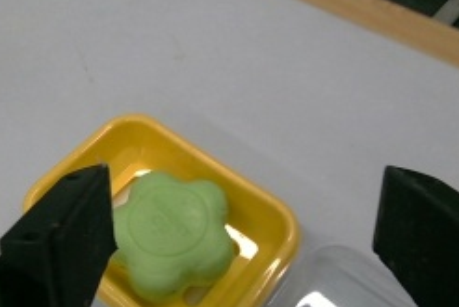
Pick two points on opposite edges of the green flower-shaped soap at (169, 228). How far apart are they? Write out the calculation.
Actual size ≈ 5.8 cm
Opposite edges: (162, 174), (179, 290)
Apparent size = √((179 − 162)² + (290 − 174)²) = 117 px
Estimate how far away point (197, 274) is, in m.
0.186
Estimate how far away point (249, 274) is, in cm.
21.1
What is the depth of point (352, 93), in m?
0.299
